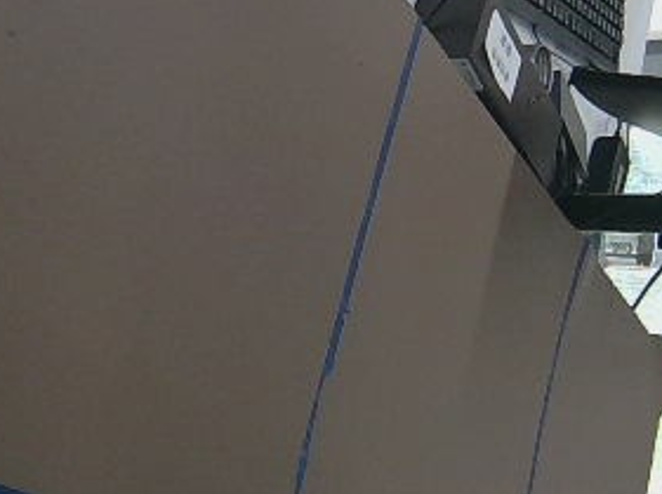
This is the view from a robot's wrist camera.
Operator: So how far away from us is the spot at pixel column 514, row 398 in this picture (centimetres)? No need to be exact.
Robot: 99 centimetres.
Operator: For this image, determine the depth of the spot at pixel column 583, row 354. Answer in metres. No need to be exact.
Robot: 1.14 metres.
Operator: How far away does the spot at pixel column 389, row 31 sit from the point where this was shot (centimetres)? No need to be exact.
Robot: 75 centimetres.
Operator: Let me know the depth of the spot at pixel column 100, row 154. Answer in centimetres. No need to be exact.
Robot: 51 centimetres.
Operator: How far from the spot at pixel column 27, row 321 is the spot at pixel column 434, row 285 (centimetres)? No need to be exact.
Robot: 42 centimetres.
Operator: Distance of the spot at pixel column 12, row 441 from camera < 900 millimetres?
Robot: Yep.
